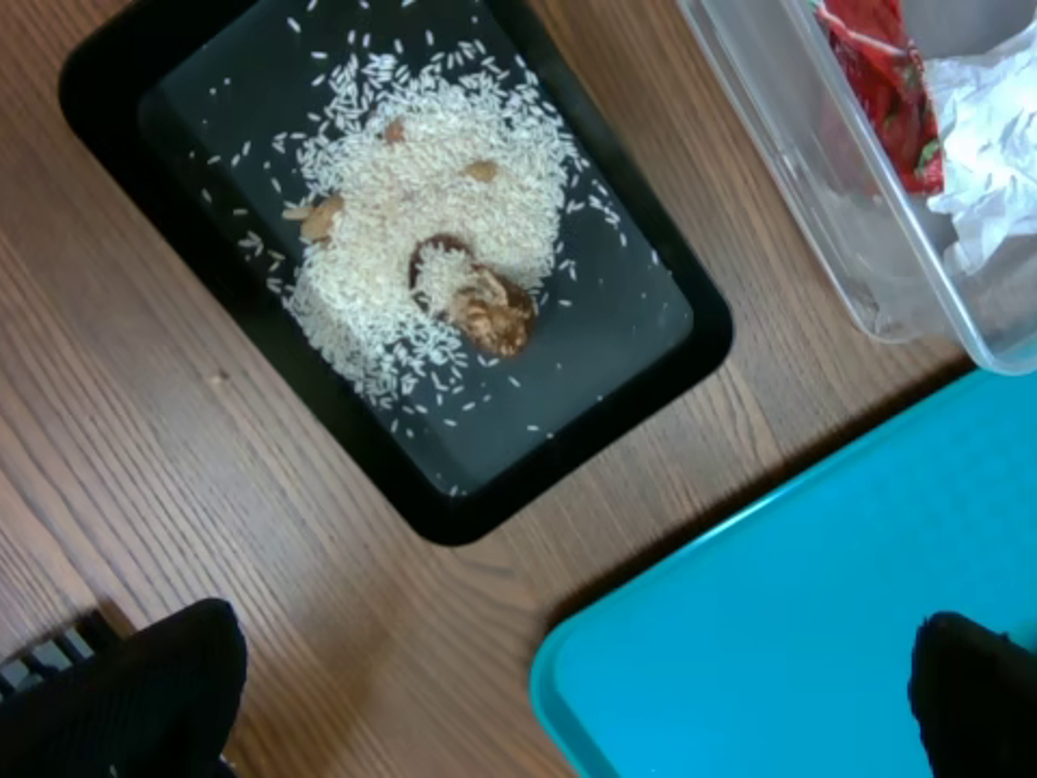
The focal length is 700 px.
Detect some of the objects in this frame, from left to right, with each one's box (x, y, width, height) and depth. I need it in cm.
- black tray: [60, 0, 672, 545]; 32.2 cm
- white rice pile: [287, 54, 298, 354]; 33.4 cm
- walnut shell: [408, 233, 130, 126]; 33.8 cm
- red plastic wrapper: [810, 0, 134, 194]; 30.9 cm

